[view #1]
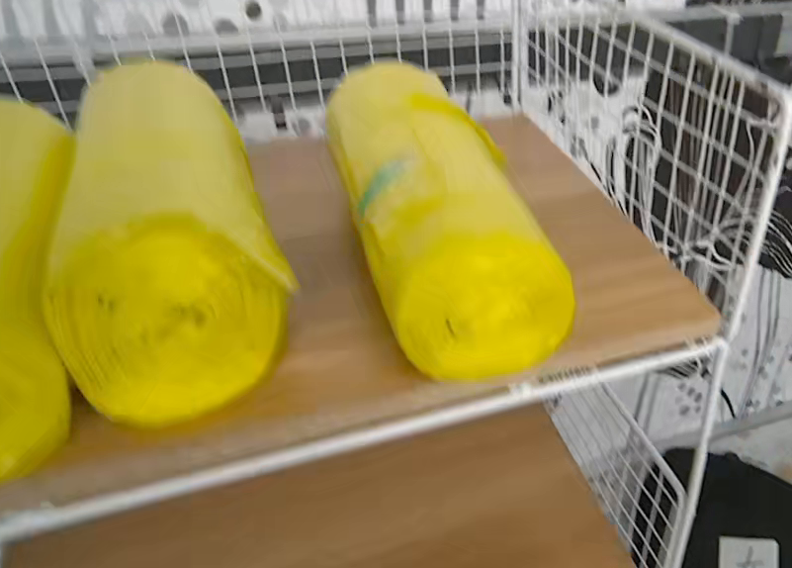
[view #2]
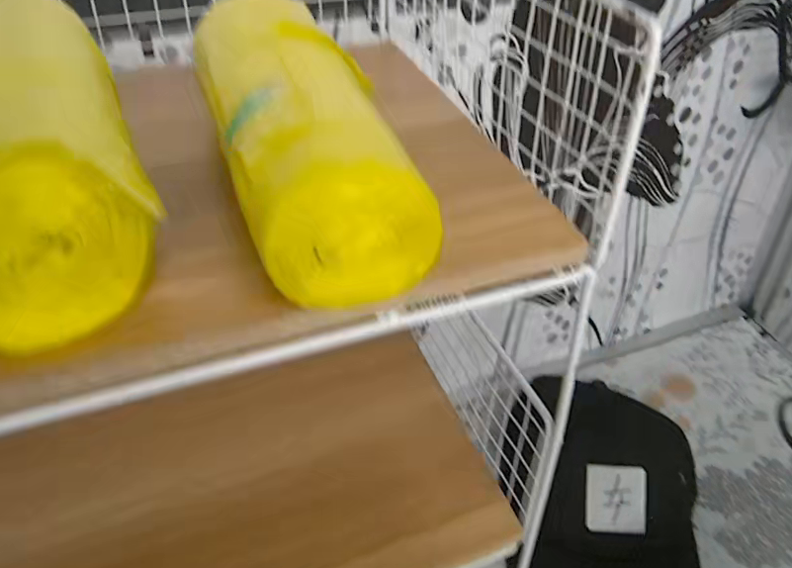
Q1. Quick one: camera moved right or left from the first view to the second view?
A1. Right

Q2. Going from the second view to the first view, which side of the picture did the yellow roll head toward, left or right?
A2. Right

